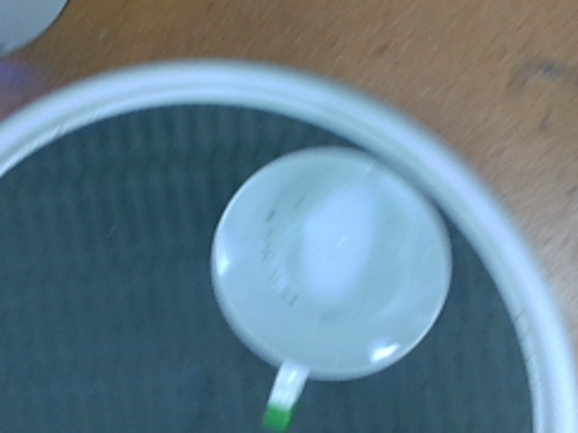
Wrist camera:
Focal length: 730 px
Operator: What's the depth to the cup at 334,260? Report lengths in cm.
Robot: 29.8
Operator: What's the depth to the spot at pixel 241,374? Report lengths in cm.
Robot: 31.4
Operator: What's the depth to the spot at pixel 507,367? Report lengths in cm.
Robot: 29.8
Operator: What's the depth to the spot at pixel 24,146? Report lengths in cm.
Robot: 32.0
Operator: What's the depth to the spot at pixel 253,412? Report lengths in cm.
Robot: 31.3
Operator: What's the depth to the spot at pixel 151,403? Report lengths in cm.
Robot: 31.9
